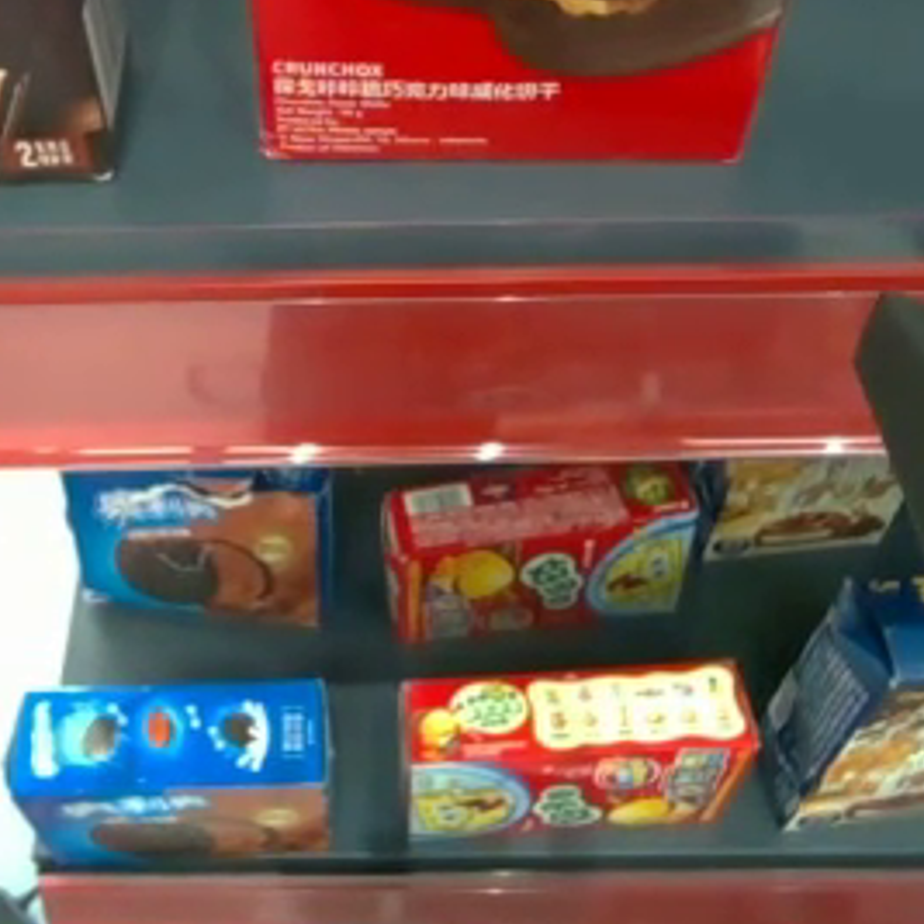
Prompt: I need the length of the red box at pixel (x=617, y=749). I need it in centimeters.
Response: 13.7

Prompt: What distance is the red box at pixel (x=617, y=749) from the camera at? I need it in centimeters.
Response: 44.7

